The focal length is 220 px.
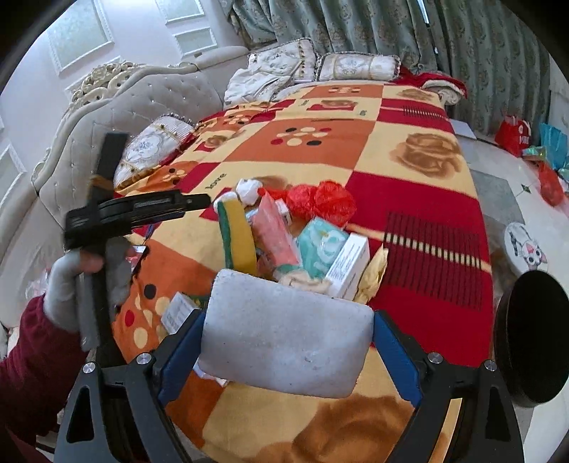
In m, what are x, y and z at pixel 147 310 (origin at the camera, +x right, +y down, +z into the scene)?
(-0.204, 0.084, 0.270)

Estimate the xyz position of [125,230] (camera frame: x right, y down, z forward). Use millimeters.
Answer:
(-144, -20, 159)

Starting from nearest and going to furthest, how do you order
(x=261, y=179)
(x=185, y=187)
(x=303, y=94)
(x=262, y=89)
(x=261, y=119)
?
(x=261, y=179) < (x=185, y=187) < (x=261, y=119) < (x=303, y=94) < (x=262, y=89)

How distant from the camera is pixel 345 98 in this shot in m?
0.63

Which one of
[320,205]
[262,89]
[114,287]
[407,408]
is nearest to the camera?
[407,408]

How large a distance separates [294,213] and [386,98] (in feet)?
2.19

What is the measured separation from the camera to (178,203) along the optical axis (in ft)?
0.61

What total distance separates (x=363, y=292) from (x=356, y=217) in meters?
0.12

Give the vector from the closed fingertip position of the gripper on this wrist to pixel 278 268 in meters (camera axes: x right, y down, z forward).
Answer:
(-0.008, -0.022, 0.075)

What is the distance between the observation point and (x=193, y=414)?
176mm

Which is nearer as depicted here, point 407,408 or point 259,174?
point 407,408

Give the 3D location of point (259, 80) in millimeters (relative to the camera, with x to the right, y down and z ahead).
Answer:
(-210, -1375, 1338)

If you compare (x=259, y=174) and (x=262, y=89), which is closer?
(x=259, y=174)

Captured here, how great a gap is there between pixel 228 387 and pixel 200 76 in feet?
6.18

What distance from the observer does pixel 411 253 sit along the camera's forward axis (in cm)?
23.0

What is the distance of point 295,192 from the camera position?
0.892 feet

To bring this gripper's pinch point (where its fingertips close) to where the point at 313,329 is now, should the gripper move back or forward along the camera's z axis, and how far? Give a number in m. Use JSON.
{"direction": "back", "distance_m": 0.027}

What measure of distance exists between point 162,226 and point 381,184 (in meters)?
0.42

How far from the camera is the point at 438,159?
1.045ft

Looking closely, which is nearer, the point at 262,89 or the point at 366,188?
the point at 366,188

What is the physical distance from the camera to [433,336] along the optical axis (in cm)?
17.0

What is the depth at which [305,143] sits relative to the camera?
450 mm

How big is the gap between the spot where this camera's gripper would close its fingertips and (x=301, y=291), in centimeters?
2.8

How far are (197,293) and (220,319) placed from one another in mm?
197

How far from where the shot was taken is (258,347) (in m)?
0.10

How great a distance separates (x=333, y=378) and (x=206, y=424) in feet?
0.57

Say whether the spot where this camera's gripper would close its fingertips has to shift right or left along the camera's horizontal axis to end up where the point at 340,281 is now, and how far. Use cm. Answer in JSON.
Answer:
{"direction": "right", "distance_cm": 4.7}
